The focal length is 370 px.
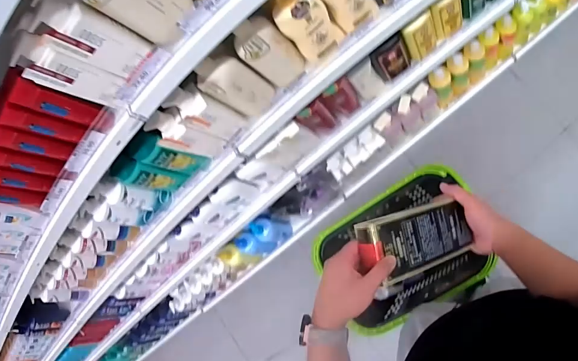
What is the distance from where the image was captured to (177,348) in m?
1.66

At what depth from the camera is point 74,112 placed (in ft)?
1.64

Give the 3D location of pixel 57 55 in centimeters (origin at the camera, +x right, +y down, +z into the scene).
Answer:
(-31.8, -16.2, 40.5)

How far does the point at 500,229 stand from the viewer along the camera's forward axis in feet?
1.57

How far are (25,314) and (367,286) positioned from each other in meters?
1.00

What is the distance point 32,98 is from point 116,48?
145mm

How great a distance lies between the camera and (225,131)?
0.77m

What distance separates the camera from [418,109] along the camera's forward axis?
3.836 ft

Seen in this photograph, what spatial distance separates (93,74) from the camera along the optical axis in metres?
0.47

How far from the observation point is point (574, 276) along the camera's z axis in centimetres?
35.3

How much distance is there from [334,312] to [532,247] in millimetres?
288

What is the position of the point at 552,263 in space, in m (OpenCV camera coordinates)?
(0.342, 0.114, 0.388)

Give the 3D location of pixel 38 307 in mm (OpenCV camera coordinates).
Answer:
(-777, 377, 884)

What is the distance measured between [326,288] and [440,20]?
2.538 ft

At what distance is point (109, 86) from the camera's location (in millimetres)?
510

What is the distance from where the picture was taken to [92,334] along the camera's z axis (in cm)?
124.6
